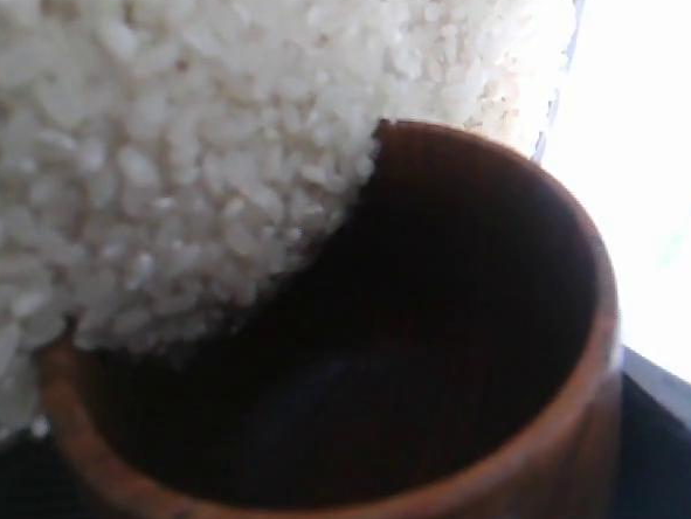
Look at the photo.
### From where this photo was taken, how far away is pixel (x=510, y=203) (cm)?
It's about 10.5 centimetres away.

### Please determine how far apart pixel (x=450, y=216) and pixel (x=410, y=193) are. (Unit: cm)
Straight line: 0.9 centimetres.

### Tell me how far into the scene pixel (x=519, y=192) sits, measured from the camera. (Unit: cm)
It's 10.2 centimetres away.

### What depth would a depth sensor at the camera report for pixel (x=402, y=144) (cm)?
Looks like 11.2 centimetres.

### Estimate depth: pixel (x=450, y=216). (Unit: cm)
Close to 11.5 centimetres.

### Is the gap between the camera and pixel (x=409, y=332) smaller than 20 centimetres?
Yes.

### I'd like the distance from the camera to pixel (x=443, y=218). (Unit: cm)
Approximately 11.6 centimetres.

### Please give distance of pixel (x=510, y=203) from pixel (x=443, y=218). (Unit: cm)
About 1.5 centimetres.

